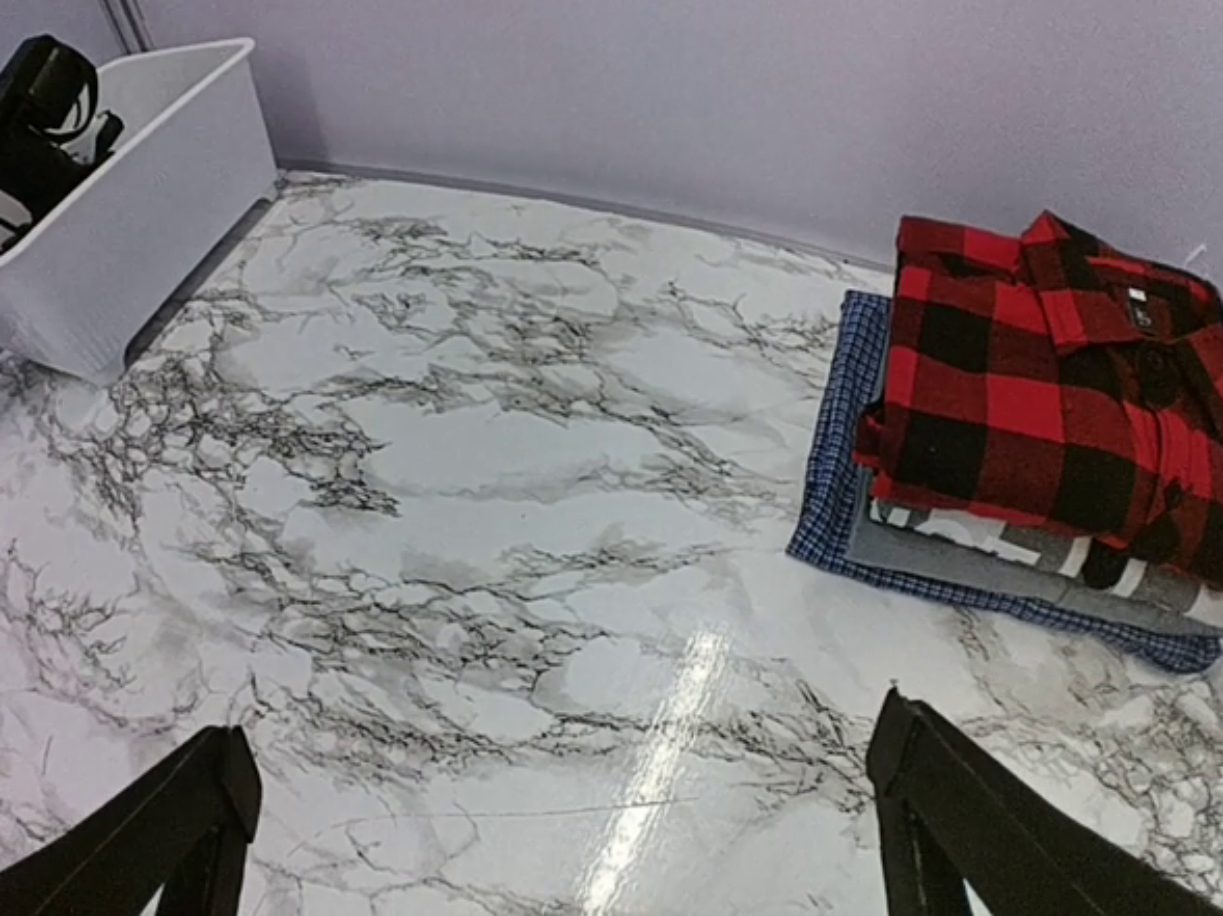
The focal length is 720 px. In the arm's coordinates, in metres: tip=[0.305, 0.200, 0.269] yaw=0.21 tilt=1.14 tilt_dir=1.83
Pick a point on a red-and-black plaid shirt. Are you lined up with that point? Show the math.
Red-and-black plaid shirt: pixel (1055, 381)
Spot straight below the gripper: (611, 865)
Gap right in the image: about 0.235 m
Gap up in the image: about 0.171 m
Image right, in the arm's axes = (cos(yaw), sin(yaw)) = (cos(0.21), sin(0.21)) = (0.978, 0.208)
Image up, in the arm's axes = (-sin(yaw), cos(yaw)) = (-0.208, 0.978)
Move = gap right * image right + gap up * image up = 0.235 * (0.978, 0.208) + 0.171 * (-0.208, 0.978) = (0.194, 0.216) m
Target = tip + move = (0.305, 0.200) + (0.194, 0.216) = (0.499, 0.416) m
Distance to move = sqrt(0.194^2 + 0.216^2) = 0.290 m
Lined up (within 0.02 m)? 0.290 >= 0.02, so no
